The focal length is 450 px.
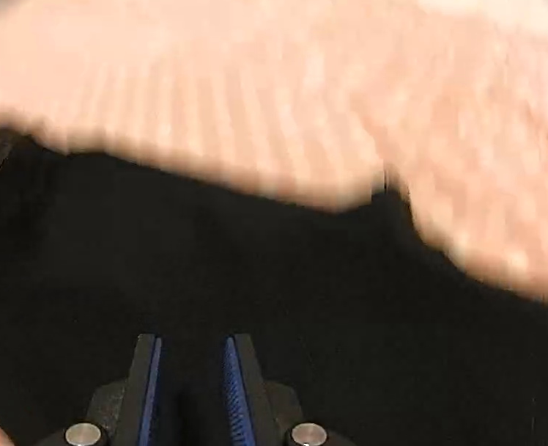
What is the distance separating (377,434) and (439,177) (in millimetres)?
125

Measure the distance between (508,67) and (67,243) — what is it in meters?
0.289

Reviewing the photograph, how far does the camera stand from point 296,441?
2.96 inches

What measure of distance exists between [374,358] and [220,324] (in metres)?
0.061

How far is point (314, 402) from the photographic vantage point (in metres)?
0.150

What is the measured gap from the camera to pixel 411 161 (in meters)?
0.222

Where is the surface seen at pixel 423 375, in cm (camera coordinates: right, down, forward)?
(5.4, 5.2, 14.8)

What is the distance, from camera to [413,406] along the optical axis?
5.57 inches

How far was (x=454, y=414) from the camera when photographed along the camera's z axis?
0.136 m

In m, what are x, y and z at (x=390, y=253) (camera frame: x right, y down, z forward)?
(0.049, 0.012, 0.183)

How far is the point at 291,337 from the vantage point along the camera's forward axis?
0.168 m

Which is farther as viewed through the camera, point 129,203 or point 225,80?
point 225,80

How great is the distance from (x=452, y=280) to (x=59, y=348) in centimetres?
16.5

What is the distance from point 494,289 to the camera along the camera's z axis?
16.3cm

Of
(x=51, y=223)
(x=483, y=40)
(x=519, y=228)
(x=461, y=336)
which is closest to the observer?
(x=461, y=336)

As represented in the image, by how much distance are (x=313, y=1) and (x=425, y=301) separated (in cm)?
29.0

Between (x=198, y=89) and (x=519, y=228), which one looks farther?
(x=198, y=89)

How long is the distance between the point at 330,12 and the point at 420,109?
0.142 metres

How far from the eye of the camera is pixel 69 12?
47.7 centimetres

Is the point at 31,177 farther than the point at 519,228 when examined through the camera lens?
Yes

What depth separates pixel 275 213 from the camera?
20.6 centimetres

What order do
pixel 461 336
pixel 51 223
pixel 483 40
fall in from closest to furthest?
pixel 461 336 < pixel 51 223 < pixel 483 40

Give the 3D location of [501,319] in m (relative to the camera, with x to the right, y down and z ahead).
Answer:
(0.088, 0.035, 0.155)
